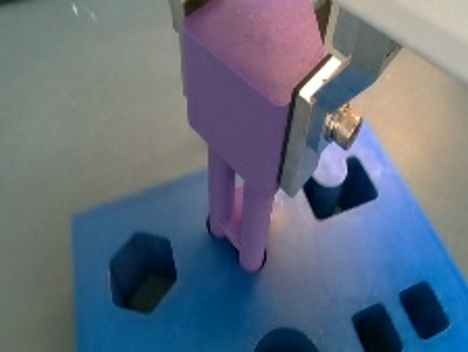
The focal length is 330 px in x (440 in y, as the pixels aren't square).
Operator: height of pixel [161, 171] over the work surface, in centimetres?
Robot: approximately 0.0 centimeters
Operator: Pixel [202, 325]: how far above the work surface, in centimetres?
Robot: approximately 5.0 centimeters
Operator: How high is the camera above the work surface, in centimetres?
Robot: approximately 23.5 centimeters
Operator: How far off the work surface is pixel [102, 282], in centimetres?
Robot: approximately 5.0 centimeters
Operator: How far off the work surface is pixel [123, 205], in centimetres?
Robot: approximately 5.0 centimeters
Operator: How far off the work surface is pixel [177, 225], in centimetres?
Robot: approximately 5.0 centimeters
